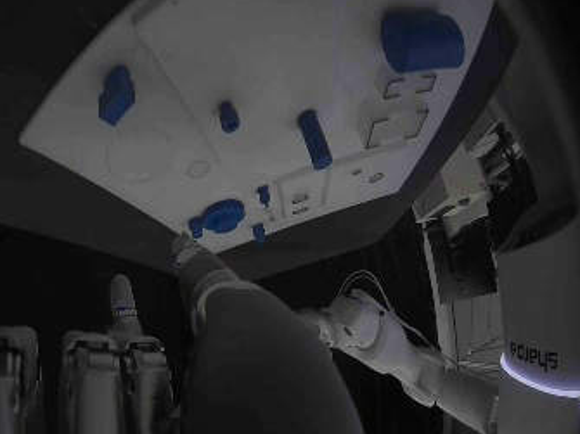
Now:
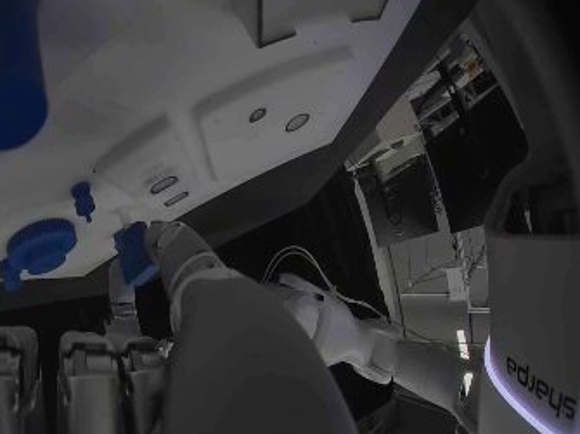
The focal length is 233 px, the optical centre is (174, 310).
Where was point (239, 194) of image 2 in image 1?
[332, 220]
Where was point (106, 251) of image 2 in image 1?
[240, 238]
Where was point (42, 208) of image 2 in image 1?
[241, 191]
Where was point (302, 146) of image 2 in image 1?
[377, 192]
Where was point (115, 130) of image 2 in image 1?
[295, 165]
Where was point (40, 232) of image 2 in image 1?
[233, 205]
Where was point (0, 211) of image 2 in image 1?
[226, 183]
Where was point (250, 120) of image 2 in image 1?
[352, 173]
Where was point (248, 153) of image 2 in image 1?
[346, 191]
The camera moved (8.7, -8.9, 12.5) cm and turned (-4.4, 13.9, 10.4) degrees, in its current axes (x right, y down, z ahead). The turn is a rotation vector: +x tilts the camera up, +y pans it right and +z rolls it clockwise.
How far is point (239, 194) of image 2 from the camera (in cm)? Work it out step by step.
In image 1: (332, 220)
Lens distortion: too large to triangulate
Estimated depth ≈ 31.0 cm
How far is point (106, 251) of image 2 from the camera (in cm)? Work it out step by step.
In image 1: (240, 238)
Lens distortion: too large to triangulate
Estimated depth ≈ 29.8 cm
